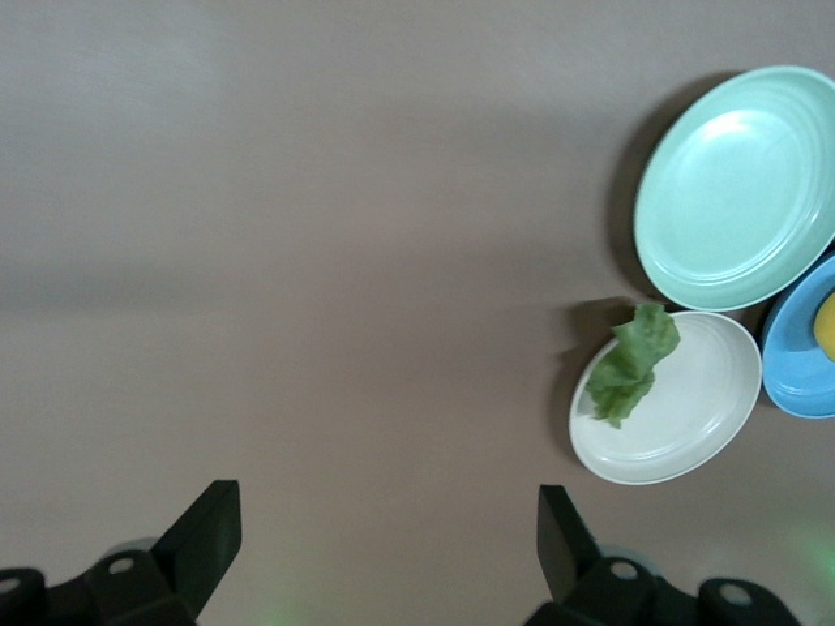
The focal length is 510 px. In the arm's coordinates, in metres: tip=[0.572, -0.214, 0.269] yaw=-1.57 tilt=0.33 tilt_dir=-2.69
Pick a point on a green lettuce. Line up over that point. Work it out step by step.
Green lettuce: at (621, 378)
Spot straight below the gripper: (358, 271)
Offset right in the image ≈ 0.220 m
Offset up in the image ≈ -0.097 m
Image right, in the arm's axes = (cos(yaw), sin(yaw)) = (cos(-1.57), sin(-1.57)) = (0.001, -1.000)
Image up, in the arm's axes = (-sin(yaw), cos(yaw)) = (1.000, 0.001)
Move = offset right × image right + offset up × image up = 0.220 × (0.001, -1.000) + (-0.097) × (1.000, 0.001) = (-0.097, -0.220) m
Target = tip + move = (0.572, -0.214) + (-0.097, -0.220) = (0.475, -0.434) m
Distance to move = √((-0.097)² + (-0.220)²) = 0.240 m
Lined up already (within 0.02 m)? 0.240 ≥ 0.02, so no
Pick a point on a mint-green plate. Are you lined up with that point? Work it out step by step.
Mint-green plate: at (735, 209)
Spot straight below the gripper: (358, 271)
Offset right in the image ≈ 0.328 m
Offset up in the image ≈ 0.039 m
Image right, in the arm's axes = (cos(yaw), sin(yaw)) = (cos(-1.57), sin(-1.57)) = (0.001, -1.000)
Image up, in the arm's axes = (-sin(yaw), cos(yaw)) = (1.000, 0.001)
Move = offset right × image right + offset up × image up = 0.328 × (0.001, -1.000) + 0.039 × (1.000, 0.001) = (0.039, -0.328) m
Target = tip + move = (0.572, -0.214) + (0.039, -0.328) = (0.611, -0.542) m
Distance to move = √(0.039² + (-0.328)²) = 0.330 m
Lined up (within 0.02 m)? 0.330 ≥ 0.02, so no
